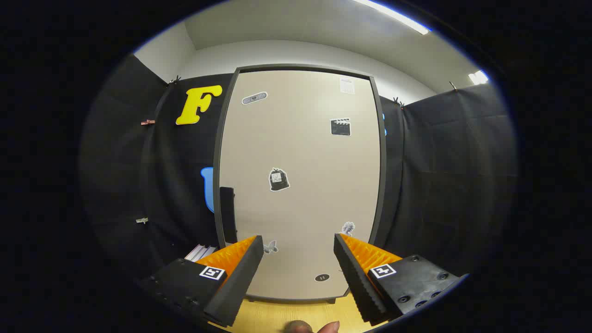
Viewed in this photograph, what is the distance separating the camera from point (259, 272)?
0.921ft

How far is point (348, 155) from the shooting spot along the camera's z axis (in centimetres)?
28.7

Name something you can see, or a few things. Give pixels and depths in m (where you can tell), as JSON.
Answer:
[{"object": "tall beige shoe cabinet door", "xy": [300, 185], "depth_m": 0.283}, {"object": "light wooden floor", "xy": [277, 317]}, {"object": "dark vertical handle", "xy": [227, 213], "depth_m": 0.268}]

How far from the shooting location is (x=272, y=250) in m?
0.281

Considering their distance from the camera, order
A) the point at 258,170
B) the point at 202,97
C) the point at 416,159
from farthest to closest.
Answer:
the point at 416,159 → the point at 202,97 → the point at 258,170

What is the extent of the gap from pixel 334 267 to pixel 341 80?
51.3 cm

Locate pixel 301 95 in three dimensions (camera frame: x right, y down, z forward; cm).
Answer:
(0.3, -19.0, 28.6)

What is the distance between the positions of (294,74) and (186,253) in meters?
1.176

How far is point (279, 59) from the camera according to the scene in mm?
801

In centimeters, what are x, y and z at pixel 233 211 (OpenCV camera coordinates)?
(-13.0, 8.7, 27.0)

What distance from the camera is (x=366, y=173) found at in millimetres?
288

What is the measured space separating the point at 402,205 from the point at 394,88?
1.196 meters

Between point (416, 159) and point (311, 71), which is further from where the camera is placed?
point (416, 159)

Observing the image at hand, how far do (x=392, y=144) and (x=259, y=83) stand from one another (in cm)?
104.1

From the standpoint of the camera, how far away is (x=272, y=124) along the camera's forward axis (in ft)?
0.927

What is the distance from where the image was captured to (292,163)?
0.283 meters

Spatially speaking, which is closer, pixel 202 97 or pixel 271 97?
pixel 271 97

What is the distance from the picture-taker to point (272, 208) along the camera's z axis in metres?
0.281
